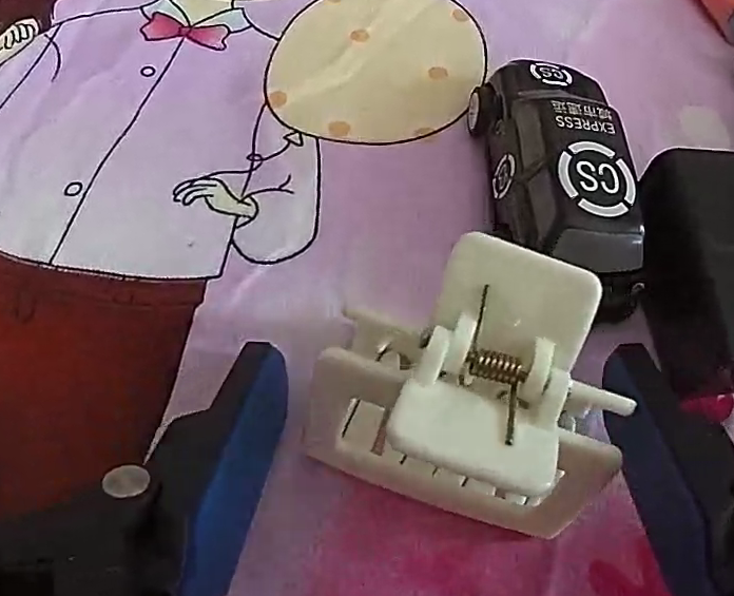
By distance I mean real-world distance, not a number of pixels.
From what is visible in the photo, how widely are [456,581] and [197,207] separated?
3.76 inches

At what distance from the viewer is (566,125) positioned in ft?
0.42

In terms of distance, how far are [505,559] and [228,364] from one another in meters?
0.07

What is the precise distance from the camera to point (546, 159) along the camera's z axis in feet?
0.42

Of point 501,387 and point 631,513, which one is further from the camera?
point 631,513

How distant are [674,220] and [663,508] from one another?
0.07 metres

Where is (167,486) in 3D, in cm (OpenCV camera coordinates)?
(-2.8, 2.6, 8.4)

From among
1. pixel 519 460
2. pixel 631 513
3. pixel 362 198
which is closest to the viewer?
pixel 519 460

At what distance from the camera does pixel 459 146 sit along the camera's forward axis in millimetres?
158

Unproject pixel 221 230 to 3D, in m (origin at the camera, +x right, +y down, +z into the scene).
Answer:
(-0.032, -0.014, 0.141)

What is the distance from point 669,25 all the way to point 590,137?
3.84 inches

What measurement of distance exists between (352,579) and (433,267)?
0.224ft

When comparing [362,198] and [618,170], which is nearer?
[618,170]

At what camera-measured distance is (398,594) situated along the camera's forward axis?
0.11 meters

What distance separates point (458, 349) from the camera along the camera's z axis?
0.312 ft

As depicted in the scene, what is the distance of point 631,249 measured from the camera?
0.12m

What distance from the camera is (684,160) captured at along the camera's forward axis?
12.6 cm

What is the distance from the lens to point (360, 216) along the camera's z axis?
0.477 feet

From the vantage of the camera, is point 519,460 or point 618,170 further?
point 618,170

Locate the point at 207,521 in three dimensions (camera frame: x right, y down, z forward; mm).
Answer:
(-21, 30, 81)

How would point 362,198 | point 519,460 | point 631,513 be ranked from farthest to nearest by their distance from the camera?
1. point 362,198
2. point 631,513
3. point 519,460

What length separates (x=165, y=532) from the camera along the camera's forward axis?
0.253 feet

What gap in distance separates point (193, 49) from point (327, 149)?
0.05 meters
